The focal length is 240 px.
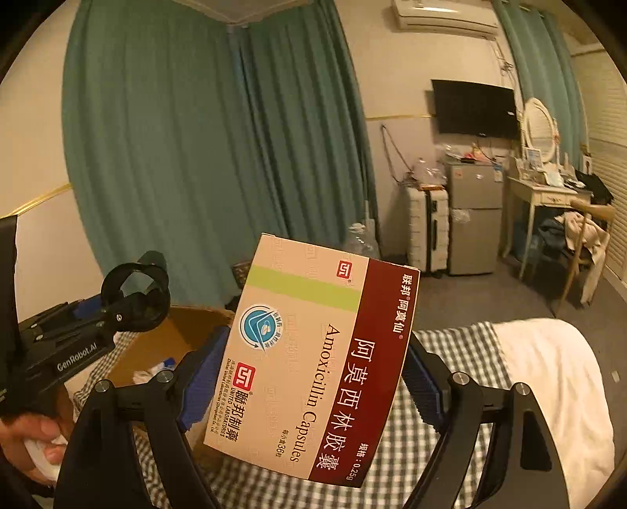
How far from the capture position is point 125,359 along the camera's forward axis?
316mm

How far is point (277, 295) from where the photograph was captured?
0.10m

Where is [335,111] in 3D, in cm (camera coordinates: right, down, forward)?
(16.2, -116.6, 162.9)

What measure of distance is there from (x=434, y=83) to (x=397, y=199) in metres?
0.99

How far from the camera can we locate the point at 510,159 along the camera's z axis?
126.1cm

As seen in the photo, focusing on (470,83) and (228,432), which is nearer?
(228,432)

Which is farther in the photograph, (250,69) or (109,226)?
(250,69)

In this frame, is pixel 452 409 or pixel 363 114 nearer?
pixel 452 409

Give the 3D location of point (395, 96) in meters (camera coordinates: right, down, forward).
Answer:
(0.595, -1.214, 1.416)

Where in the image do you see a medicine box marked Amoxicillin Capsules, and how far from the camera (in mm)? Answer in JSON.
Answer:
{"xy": [314, 356], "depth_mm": 92}

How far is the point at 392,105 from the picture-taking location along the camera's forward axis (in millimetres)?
1453

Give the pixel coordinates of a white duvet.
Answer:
[557, 376]

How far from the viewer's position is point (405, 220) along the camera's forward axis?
176.5cm

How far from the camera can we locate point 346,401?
8.6 cm

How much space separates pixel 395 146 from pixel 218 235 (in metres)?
1.42

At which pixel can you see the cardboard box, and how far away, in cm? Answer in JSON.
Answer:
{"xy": [157, 349], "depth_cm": 39.8}

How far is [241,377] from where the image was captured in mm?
91

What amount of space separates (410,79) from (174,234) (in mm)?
1876

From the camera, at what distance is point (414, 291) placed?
9.8 centimetres
